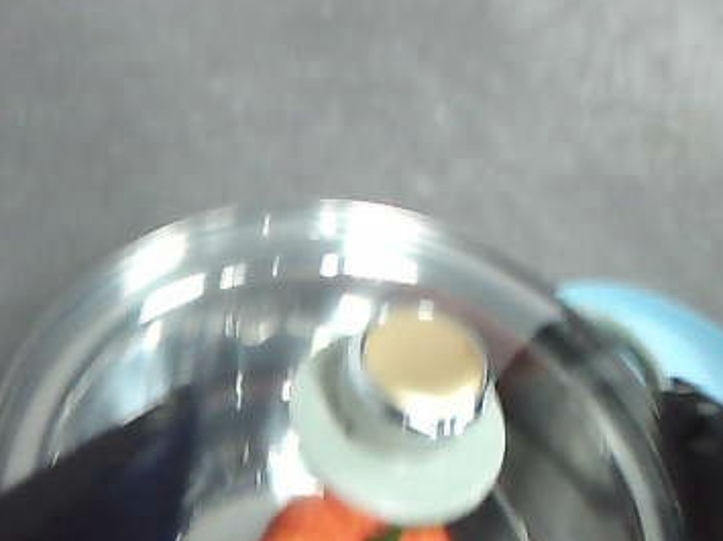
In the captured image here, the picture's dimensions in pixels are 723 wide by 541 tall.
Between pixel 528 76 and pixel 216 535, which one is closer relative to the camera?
pixel 216 535

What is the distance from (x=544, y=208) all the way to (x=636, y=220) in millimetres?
74

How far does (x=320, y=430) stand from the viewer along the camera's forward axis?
0.280 meters

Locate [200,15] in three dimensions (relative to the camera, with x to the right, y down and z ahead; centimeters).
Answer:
(-12.6, -20.1, 72.8)

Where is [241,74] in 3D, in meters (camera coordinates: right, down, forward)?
(-0.089, -0.146, 0.687)

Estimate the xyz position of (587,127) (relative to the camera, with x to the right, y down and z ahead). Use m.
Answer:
(0.188, -0.119, 0.752)

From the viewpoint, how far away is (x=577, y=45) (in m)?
0.842

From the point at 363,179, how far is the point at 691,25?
19.39 inches

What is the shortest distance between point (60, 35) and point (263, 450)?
0.398m

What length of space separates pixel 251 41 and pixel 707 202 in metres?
0.381

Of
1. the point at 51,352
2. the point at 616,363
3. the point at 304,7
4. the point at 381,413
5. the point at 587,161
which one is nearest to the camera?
the point at 381,413

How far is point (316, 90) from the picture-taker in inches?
27.37

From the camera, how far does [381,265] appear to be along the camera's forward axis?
15.63 inches

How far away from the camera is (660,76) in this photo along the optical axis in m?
0.840

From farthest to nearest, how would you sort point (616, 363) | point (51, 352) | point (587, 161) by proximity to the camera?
point (587, 161), point (616, 363), point (51, 352)

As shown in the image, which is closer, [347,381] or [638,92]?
[347,381]

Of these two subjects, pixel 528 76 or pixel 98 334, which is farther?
pixel 528 76

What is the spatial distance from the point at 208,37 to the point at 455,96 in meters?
0.197

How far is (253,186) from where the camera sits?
607mm

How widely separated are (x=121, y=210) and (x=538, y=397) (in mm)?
294

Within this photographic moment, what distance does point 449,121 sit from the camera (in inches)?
28.02

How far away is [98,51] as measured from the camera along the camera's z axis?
0.664 meters

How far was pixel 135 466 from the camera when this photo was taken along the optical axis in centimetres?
11.0
